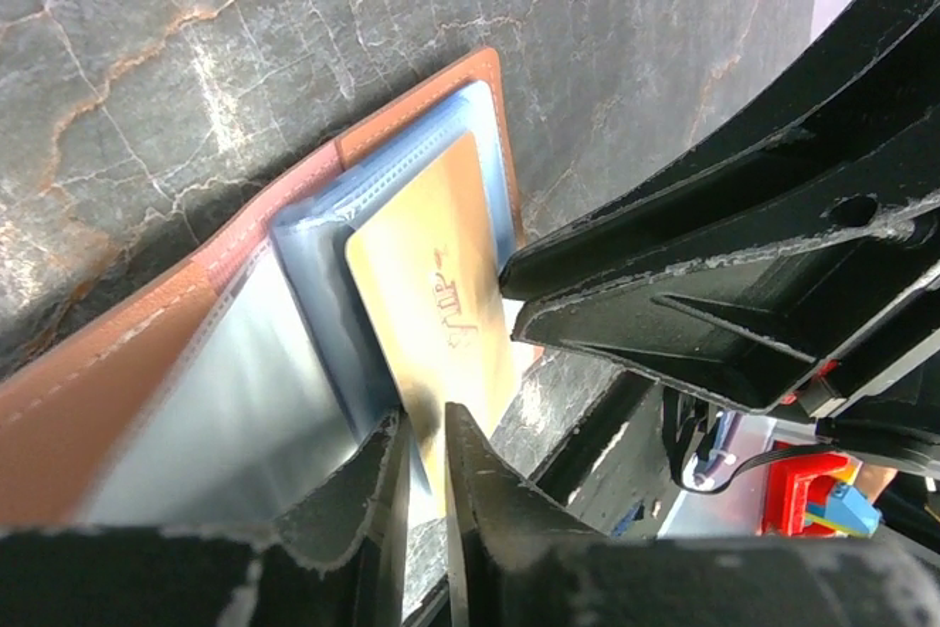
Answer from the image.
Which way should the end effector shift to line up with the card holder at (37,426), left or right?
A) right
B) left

B

